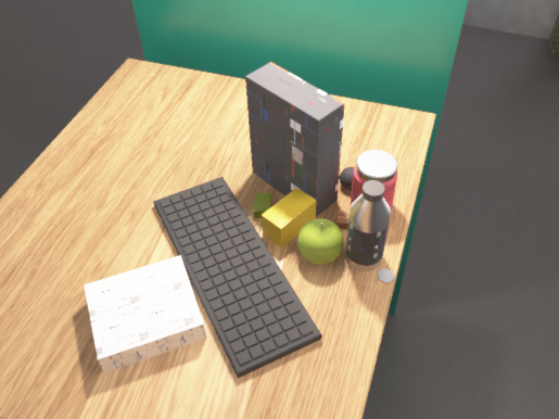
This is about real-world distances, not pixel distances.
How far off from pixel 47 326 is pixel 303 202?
16.87 inches

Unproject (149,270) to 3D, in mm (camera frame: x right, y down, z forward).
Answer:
(-193, 91, 850)

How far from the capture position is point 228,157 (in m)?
1.072

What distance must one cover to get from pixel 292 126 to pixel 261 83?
0.083m

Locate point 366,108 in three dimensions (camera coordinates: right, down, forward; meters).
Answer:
(0.176, -0.206, 1.164)

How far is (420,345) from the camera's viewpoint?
69.59 inches

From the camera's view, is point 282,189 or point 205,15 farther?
point 205,15

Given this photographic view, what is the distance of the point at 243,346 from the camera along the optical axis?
78.9 cm

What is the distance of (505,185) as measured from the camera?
87.35 inches

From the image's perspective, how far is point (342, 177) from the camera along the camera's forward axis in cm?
98.8

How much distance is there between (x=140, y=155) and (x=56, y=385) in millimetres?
459

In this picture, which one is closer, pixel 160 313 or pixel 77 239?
pixel 160 313

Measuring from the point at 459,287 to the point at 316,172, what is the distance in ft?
3.924

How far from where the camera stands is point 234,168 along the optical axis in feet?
3.450

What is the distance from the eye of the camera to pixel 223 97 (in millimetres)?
1198

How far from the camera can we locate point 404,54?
1165 mm
